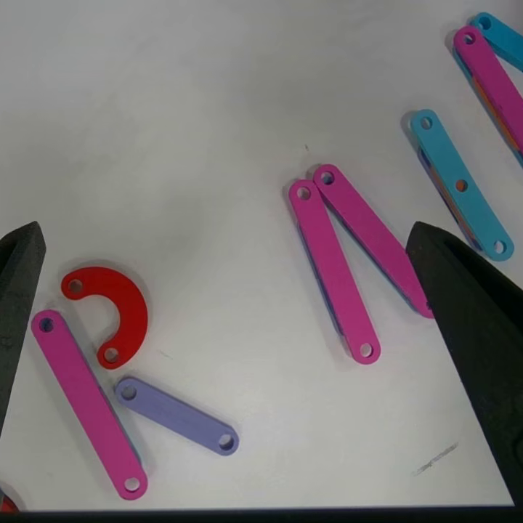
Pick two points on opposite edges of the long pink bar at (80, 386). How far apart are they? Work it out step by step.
True span ≈ 13.1 cm
Edges: (40, 312), (139, 496)
Apparent span = √((139 − 40)² + (496 − 312)²) = 209 px
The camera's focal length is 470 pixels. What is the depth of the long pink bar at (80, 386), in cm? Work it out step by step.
Distance from the camera = focal length × true span ÷ apparent span = 470 × 13.1 ÷ 209 = 29.5 cm
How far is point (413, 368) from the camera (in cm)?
32.2
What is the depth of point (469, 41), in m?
0.339
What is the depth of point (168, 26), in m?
0.327
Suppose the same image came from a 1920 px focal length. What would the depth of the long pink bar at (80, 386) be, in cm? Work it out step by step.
Distance from the camera = focal length × true span ÷ apparent span = 1920 × 13.1 ÷ 209 = 120.3 cm
